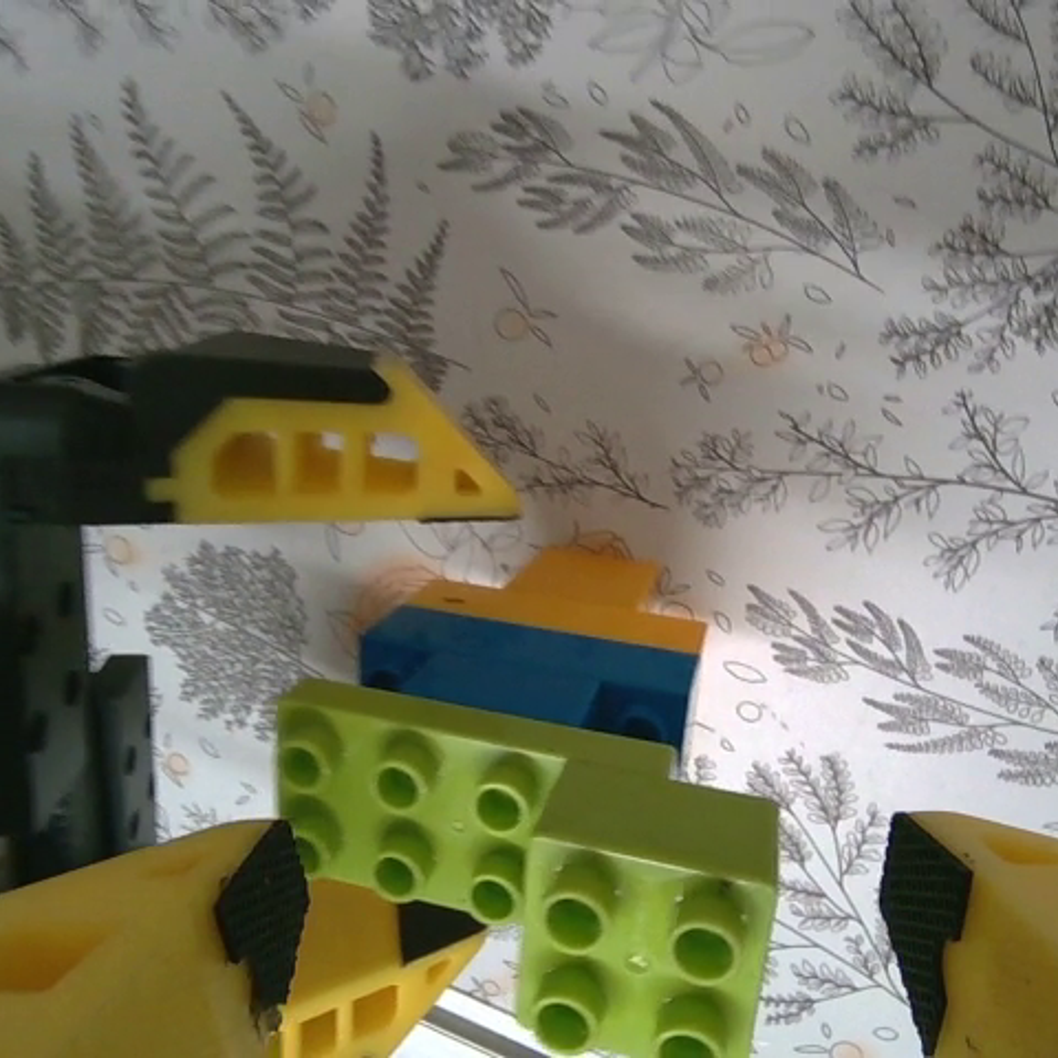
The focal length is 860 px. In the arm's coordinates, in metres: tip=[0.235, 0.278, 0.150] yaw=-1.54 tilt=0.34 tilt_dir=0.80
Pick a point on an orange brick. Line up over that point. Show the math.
Orange brick: pixel (583, 591)
Spot straight below the gripper: (711, 564)
Error right in the image ≈ -0.027 m
Error up in the image ≈ 0.000 m
Image right, in the arm's axes = (cos(yaw), sin(yaw)) = (cos(-1.54), sin(-1.54)) = (0.031, -1.000)
Image up, in the arm's axes = (-sin(yaw), cos(yaw)) = (1.000, 0.031)
Move = error right × image right + error up × image up = -0.027 × (0.031, -1.000) + 0.000 × (1.000, 0.031) = (-0.001, 0.027) m
Goal = tip + move = (0.235, 0.278) + (-0.001, 0.027) = (0.234, 0.305) m
Length of the move = √((-0.001)² + 0.027²) = 0.027 m
Lined up before moving (within 0.02 m)? 0.027 ≥ 0.02, so no
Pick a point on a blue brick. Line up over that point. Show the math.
Blue brick: pixel (523, 673)
Spot straight below the gripper: (711, 564)
Error right in the image ≈ -0.026 m
Error up in the image ≈ -0.002 m
Image right, in the arm's axes = (cos(yaw), sin(yaw)) = (cos(-1.54), sin(-1.54)) = (0.031, -1.000)
Image up, in the arm's axes = (-sin(yaw), cos(yaw)) = (1.000, 0.031)
Move = error right × image right + error up × image up = -0.026 × (0.031, -1.000) + (-0.002) × (1.000, 0.031) = (-0.003, 0.026) m
Goal = tip + move = (0.235, 0.278) + (-0.003, 0.026) = (0.232, 0.304) m
Length of the move = √((-0.003)² + 0.026²) = 0.026 m
Lined up before moving (within 0.02 m)? 0.026 ≥ 0.02, so no
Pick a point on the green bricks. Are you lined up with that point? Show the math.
Green bricks: pixel (536, 847)
Spot straight below the gripper: (711, 564)
Error right in the image ≈ -0.010 m
Error up in the image ≈ -0.008 m
Image right, in the arm's axes = (cos(yaw), sin(yaw)) = (cos(-1.54), sin(-1.54)) = (0.031, -1.000)
Image up, in the arm's axes = (-sin(yaw), cos(yaw)) = (1.000, 0.031)
Move = error right × image right + error up × image up = -0.010 × (0.031, -1.000) + (-0.008) × (1.000, 0.031) = (-0.008, 0.010) m
Goal = tip + move = (0.235, 0.278) + (-0.008, 0.010) = (0.227, 0.288) m
Length of the move = √((-0.008)² + 0.010²) = 0.013 m
Lined up (within 0.02 m)? 0.013 < 0.02, so yes
